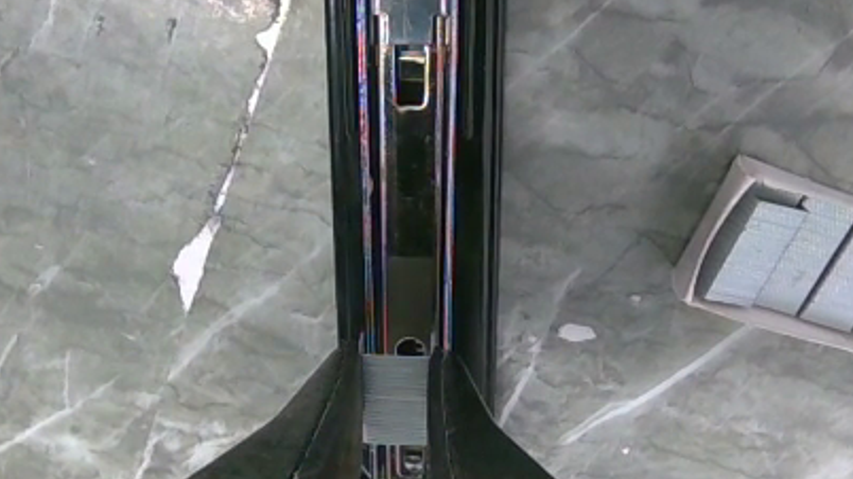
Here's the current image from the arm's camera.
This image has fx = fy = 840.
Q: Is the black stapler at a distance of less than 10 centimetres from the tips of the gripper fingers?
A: Yes.
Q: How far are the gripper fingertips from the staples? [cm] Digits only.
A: 0.9
